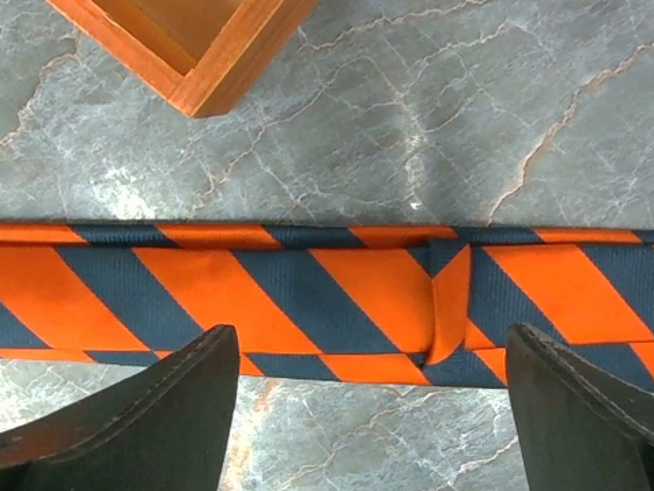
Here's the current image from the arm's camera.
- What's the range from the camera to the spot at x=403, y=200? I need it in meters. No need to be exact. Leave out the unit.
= 0.19
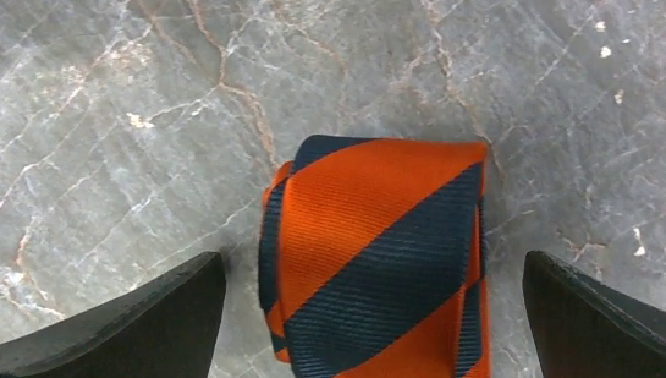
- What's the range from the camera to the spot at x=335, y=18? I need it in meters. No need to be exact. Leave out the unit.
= 0.14
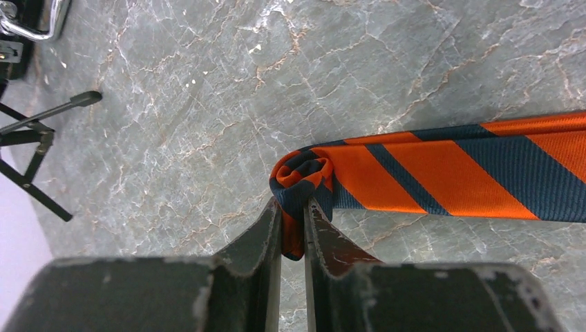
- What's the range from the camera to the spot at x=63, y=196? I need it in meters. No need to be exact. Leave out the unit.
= 0.36
